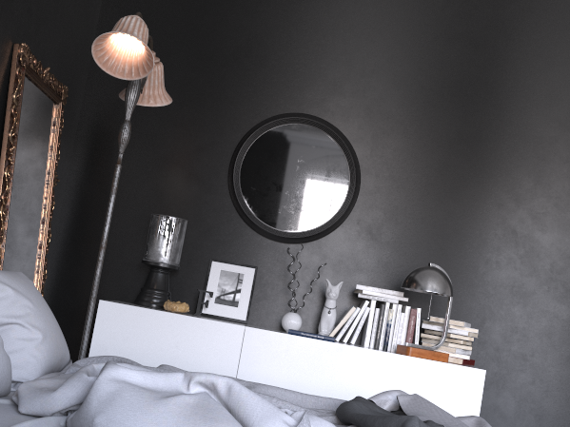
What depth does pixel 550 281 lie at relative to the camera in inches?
232

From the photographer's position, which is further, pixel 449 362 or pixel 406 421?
pixel 449 362

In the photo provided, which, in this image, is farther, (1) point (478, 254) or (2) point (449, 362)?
(1) point (478, 254)

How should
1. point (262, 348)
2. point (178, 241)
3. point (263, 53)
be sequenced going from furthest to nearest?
point (263, 53) → point (178, 241) → point (262, 348)

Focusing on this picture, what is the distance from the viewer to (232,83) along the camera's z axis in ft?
19.8

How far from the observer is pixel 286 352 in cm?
517

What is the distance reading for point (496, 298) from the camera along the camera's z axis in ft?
19.3

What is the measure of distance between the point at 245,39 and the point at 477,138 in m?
1.77

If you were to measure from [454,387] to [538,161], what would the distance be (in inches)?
70.4

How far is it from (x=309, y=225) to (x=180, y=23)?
1740mm

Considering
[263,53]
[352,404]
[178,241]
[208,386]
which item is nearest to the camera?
[208,386]

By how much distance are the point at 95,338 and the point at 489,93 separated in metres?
3.18

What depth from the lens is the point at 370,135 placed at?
599 cm

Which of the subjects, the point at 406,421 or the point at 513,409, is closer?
the point at 406,421

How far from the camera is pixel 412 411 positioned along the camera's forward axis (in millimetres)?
3406

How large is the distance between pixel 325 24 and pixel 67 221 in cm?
232

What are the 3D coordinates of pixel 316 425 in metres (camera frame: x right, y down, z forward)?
(0.09, 0.60, 2.38)

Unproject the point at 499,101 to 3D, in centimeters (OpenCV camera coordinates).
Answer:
(149, -78, 603)

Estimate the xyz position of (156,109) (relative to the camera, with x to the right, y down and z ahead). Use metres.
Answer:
(-0.92, -0.74, 5.99)

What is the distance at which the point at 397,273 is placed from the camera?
19.3 ft

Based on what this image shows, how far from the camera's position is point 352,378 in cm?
516

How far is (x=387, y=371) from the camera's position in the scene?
5165mm

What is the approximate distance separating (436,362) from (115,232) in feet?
7.73
